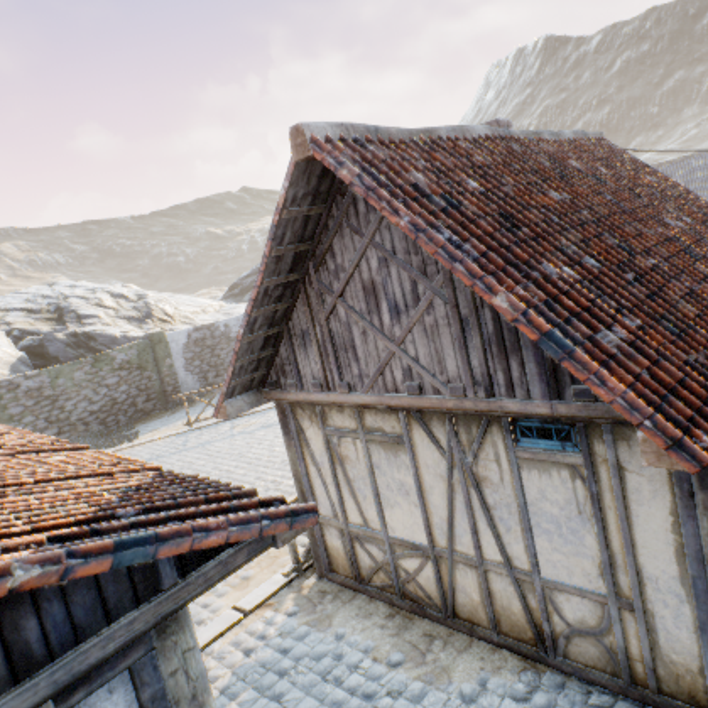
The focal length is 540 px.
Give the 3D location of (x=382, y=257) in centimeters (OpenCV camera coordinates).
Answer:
(33, -105, 566)

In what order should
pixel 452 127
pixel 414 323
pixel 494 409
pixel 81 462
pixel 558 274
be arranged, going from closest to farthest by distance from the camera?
1. pixel 558 274
2. pixel 494 409
3. pixel 414 323
4. pixel 81 462
5. pixel 452 127

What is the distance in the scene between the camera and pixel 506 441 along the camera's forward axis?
5514 mm

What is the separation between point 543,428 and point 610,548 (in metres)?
1.24

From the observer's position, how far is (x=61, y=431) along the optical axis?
21166mm

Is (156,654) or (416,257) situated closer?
(156,654)

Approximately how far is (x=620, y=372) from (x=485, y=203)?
93.1 inches

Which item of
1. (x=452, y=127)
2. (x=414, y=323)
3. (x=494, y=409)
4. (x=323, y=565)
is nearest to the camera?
(x=494, y=409)

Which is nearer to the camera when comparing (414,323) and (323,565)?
(414,323)

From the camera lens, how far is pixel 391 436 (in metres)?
6.74

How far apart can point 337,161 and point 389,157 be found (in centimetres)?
75

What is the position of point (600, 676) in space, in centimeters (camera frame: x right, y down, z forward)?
(250, 319, 555)

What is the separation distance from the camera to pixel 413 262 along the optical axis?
5387 mm

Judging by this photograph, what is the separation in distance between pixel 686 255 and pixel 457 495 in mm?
4074

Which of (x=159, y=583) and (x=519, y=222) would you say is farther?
(x=519, y=222)

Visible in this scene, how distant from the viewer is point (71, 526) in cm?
362

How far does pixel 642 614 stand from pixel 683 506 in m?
1.26

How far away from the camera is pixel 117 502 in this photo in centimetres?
418

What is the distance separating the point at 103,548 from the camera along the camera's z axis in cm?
313

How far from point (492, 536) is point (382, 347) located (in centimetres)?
241

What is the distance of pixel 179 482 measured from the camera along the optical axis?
490 centimetres

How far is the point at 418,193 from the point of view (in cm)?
496

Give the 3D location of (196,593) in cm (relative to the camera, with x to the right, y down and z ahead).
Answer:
(-90, 138, 346)
